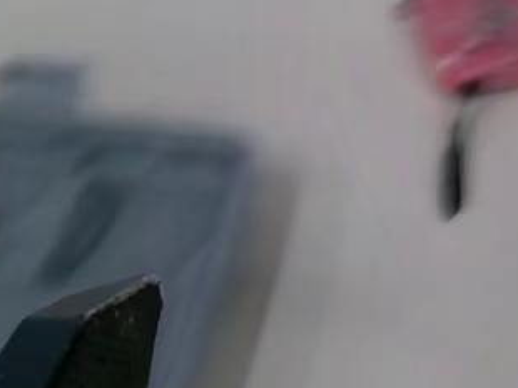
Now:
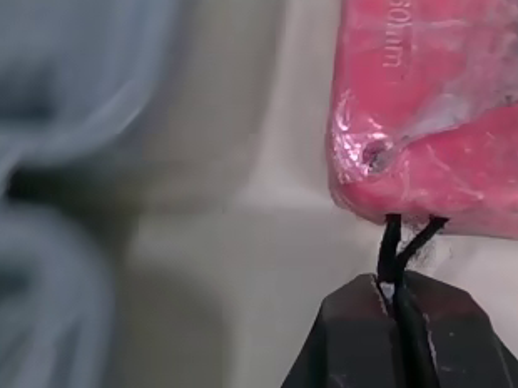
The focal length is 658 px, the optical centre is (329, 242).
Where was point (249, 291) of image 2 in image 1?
out of view
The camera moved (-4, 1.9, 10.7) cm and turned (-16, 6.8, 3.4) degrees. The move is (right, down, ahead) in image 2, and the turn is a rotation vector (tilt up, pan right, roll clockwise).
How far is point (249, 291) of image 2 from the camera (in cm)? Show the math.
Match in image 1: out of view, so can't triangulate
Depth ~ 10.0 cm
